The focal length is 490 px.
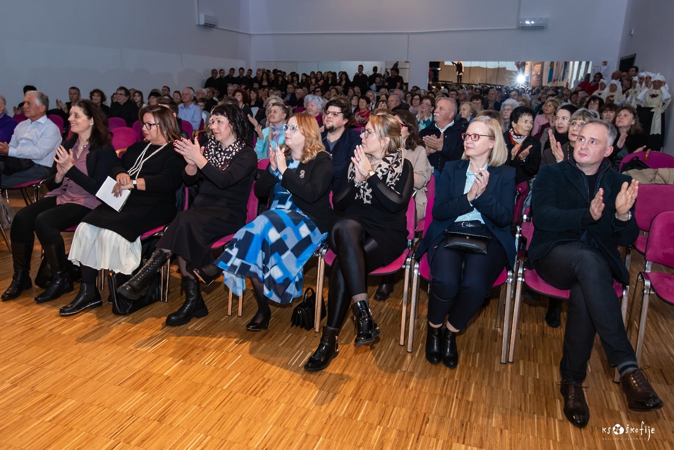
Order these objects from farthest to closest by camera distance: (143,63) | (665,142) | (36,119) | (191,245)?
1. (143,63)
2. (665,142)
3. (36,119)
4. (191,245)

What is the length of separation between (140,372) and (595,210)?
2.46 meters

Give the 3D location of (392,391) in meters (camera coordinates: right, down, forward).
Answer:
(0.28, 0.84, 2.46)

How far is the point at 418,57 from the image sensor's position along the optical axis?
14523 mm

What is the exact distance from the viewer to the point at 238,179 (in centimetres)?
324

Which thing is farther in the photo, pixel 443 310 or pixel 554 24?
pixel 554 24

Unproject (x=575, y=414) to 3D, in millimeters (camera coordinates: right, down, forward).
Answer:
(1094, 868, 2236)

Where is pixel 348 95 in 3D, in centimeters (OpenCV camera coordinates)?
(27, -309, 1161)

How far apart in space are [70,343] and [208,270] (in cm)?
88

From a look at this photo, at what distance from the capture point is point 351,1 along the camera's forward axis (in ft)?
48.8

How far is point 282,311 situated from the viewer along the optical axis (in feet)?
11.0

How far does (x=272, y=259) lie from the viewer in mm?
2938

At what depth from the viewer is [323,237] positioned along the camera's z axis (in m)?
3.07

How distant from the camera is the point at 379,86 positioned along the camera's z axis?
1405cm

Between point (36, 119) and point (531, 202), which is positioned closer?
point (531, 202)

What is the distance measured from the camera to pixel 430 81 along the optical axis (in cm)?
1463

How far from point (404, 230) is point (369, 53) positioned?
13.1 m

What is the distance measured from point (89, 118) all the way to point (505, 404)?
325 centimetres

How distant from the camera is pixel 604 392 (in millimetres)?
2475

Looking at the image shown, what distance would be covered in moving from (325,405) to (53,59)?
35.3 feet

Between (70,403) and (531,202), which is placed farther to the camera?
(531,202)

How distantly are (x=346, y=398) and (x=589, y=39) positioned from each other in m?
13.4

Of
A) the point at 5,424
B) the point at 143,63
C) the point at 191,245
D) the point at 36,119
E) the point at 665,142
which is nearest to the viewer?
the point at 5,424
